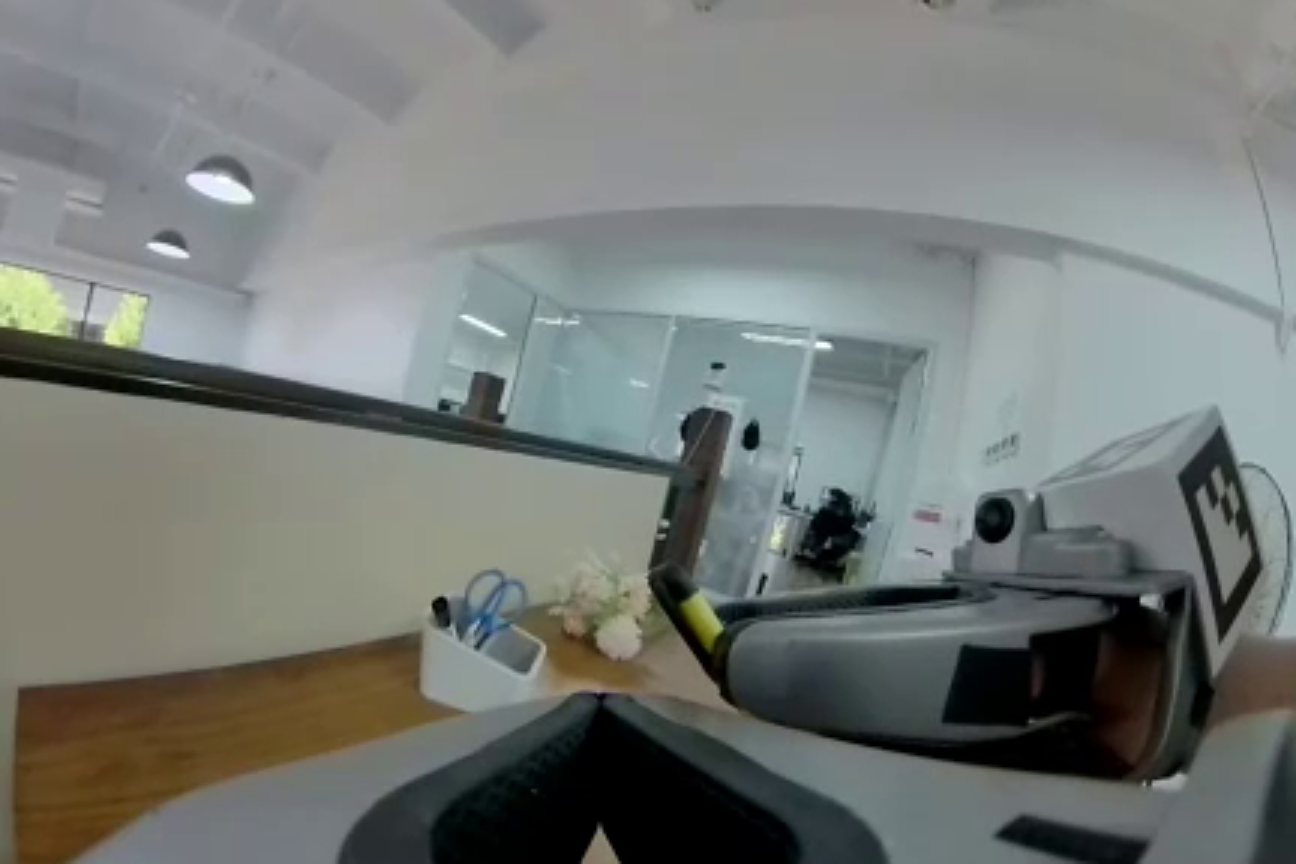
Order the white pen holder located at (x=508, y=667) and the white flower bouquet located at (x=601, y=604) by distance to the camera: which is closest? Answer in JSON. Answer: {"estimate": "white pen holder"}
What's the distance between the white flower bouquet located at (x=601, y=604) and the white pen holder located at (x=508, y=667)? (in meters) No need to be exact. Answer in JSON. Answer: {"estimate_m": 0.25}
